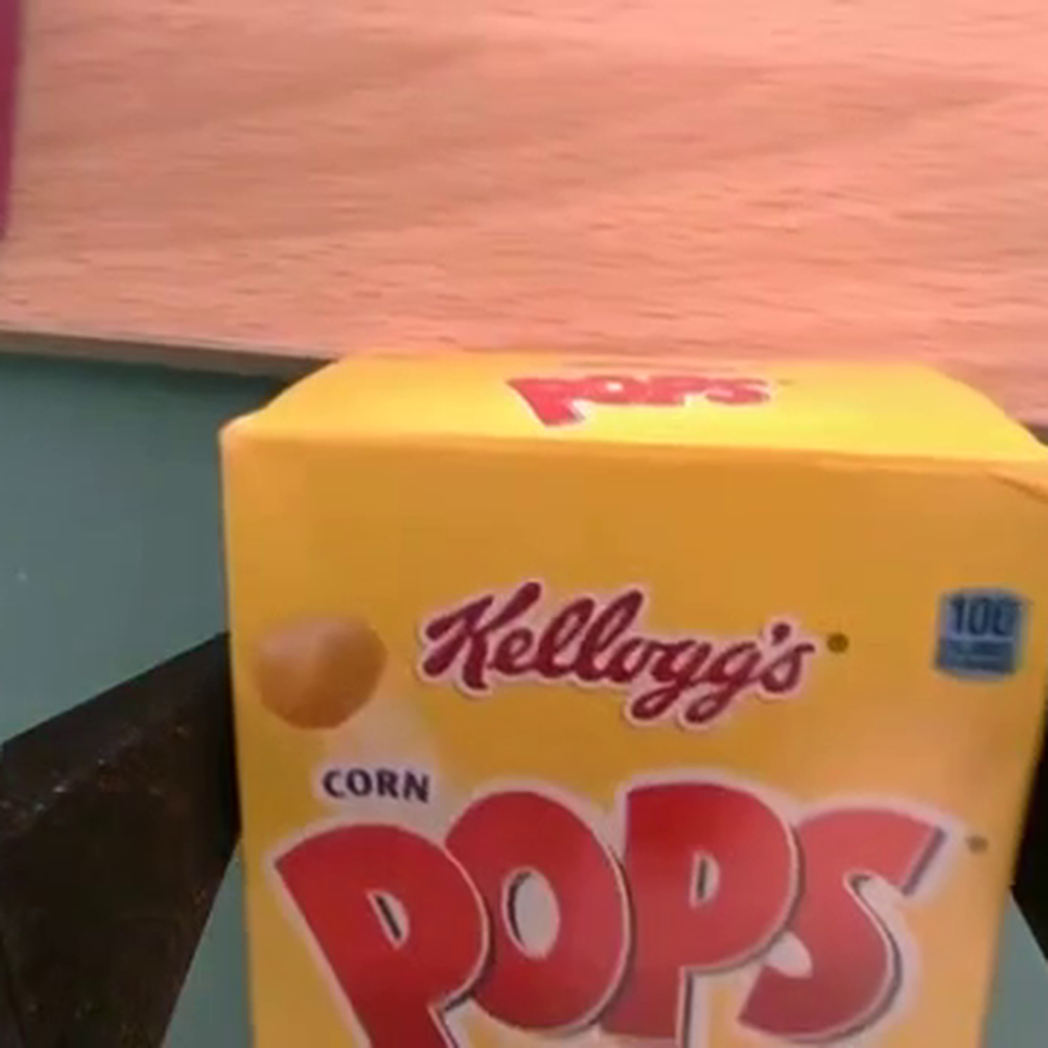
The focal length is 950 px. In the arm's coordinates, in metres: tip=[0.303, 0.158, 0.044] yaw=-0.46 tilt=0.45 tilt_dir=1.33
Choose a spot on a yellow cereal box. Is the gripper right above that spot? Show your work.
Yellow cereal box: pixel (644, 726)
Where the gripper would land: (631, 689)
Offset right in the picture ≈ 0.000 m
Offset up in the picture ≈ -0.001 m
Picture right, in the arm's axes = (cos(yaw), sin(yaw)) = (cos(-0.46), sin(-0.46)) = (0.896, -0.444)
Picture up, in the arm's axes = (-sin(yaw), cos(yaw)) = (0.444, 0.896)
Move = offset right * picture right + offset up * picture up = 0.000 * (0.896, -0.444) + (-0.001) * (0.444, 0.896) = (0.000, -0.001) m
Target = tip + move = (0.303, 0.158) + (0.000, -0.001) = (0.303, 0.157) m
Length of the move = sqrt(0.000^2 + (-0.001)^2) = 0.001 m
Lined up (within 0.02 m)? 0.001 < 0.02, so yes
